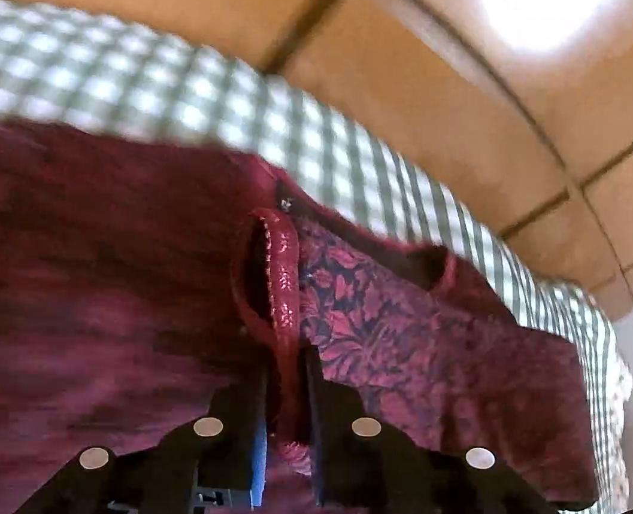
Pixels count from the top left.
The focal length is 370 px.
What's the distance to the green-and-white checked bedsheet at [6, 64] from the camera position?
[a] 8 centimeters
[b] 14 centimeters
[c] 26 centimeters
Answer: b
What's the distance to the dark red patterned knit garment at [36, 298] from the camera position?
[a] 7 centimeters
[b] 10 centimeters
Answer: b
What's the distance to the spot at pixel [587, 219] from the camera position?
[a] 47 centimeters
[b] 165 centimeters
[c] 88 centimeters
[d] 25 centimeters
Answer: a
What's the distance to the spot at pixel [200, 143] from the camera position?
[a] 33 centimeters
[b] 21 centimeters
Answer: b
